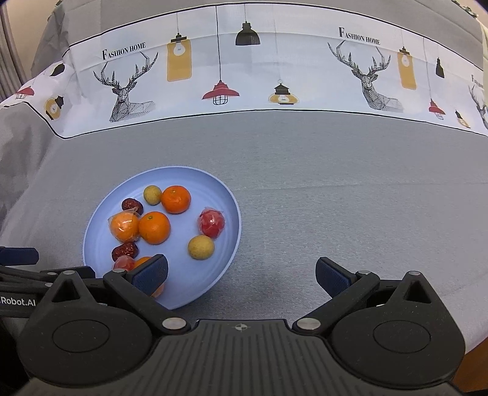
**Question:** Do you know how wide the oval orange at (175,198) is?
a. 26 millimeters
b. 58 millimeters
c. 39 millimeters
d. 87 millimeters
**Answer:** c

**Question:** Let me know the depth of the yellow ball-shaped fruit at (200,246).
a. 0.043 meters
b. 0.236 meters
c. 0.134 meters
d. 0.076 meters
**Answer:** b

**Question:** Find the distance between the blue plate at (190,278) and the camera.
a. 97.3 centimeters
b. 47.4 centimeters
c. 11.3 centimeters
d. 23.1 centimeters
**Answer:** d

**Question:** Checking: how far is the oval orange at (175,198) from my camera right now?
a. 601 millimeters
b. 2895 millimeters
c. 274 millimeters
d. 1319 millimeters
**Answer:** c

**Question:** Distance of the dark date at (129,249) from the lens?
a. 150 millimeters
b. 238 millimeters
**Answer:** b

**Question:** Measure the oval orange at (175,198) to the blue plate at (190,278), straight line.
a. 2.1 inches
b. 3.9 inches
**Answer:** b

